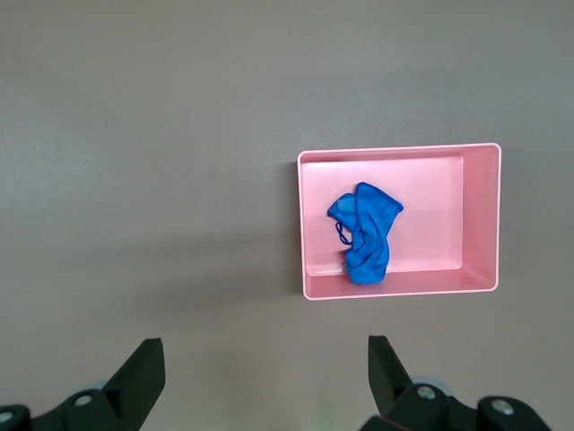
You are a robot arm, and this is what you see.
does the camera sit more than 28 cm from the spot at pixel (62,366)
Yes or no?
yes

